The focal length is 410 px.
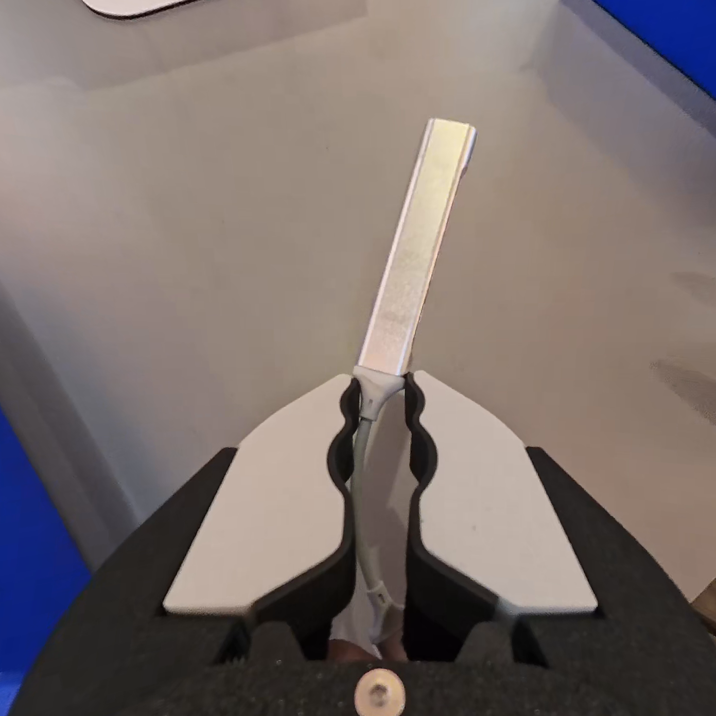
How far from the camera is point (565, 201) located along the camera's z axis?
0.929ft

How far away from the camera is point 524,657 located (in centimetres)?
5.5

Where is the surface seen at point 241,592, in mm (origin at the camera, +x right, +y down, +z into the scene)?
(-18, 37, 62)

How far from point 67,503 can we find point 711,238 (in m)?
0.405

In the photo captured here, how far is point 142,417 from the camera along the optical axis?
21.1 centimetres

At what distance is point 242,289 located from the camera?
0.246 m

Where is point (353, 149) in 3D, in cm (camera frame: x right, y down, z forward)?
(-0.1, -13.5, 29.7)

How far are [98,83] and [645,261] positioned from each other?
378mm

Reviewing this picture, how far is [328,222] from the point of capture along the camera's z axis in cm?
26.9

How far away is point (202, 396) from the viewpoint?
0.217 meters

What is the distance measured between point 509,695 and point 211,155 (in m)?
0.316

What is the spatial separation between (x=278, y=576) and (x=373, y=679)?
0.023 metres

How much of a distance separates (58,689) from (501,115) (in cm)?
37.1

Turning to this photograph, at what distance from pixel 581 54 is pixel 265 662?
45.1 cm

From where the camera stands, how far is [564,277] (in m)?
0.256

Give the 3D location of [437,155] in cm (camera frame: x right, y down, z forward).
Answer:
(2.6, -6.2, 13.8)

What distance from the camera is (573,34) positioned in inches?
14.27

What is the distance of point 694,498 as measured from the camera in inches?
7.69
